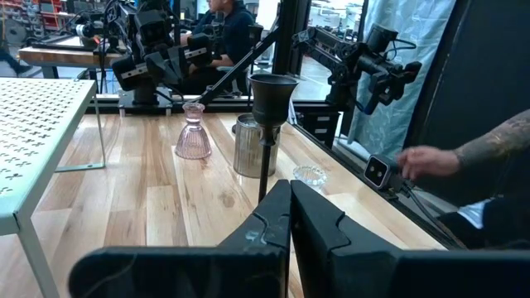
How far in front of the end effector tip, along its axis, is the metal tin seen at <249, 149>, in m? about 0.331 metres
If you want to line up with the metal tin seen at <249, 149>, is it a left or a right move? left
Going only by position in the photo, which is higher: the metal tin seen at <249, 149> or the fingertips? the metal tin seen at <249, 149>
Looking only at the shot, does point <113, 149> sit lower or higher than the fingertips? higher
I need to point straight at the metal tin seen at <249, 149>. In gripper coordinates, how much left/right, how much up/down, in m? left: 0.040 metres, then down: 0.095 metres
